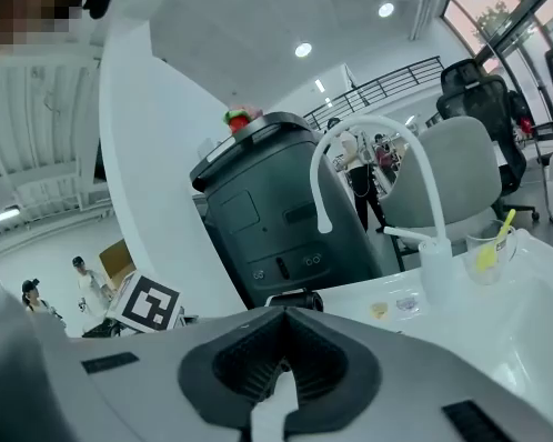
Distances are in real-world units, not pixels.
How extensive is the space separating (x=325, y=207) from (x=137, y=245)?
2.025 ft

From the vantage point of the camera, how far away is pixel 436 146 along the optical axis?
28.3cm

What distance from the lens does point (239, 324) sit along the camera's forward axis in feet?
0.254

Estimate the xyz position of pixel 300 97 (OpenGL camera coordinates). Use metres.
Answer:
(0.782, 4.403, -5.136)

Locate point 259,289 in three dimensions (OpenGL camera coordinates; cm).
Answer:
(-7.4, -28.3, -66.6)

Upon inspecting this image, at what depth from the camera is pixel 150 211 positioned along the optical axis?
0.484 m

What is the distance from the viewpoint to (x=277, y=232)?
57.7 centimetres

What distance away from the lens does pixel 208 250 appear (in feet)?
2.032

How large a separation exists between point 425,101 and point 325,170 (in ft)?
21.619

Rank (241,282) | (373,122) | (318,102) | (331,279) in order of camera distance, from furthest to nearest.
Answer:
(318,102) → (241,282) → (331,279) → (373,122)

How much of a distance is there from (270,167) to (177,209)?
36.8 cm

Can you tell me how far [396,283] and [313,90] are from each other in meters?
6.682

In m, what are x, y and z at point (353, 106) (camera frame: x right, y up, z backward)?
(2.654, 4.088, -4.887)

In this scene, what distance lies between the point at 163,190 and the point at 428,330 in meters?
0.806

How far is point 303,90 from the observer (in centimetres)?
491.7

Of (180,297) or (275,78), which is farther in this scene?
(275,78)

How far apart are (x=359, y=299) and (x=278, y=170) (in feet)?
1.452

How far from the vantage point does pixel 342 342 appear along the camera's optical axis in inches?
2.29

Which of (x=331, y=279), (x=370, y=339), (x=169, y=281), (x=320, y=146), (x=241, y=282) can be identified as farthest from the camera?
(x=241, y=282)

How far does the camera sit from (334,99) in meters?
5.006

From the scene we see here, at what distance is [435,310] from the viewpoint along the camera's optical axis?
0.669 feet

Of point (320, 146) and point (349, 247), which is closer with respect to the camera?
point (320, 146)
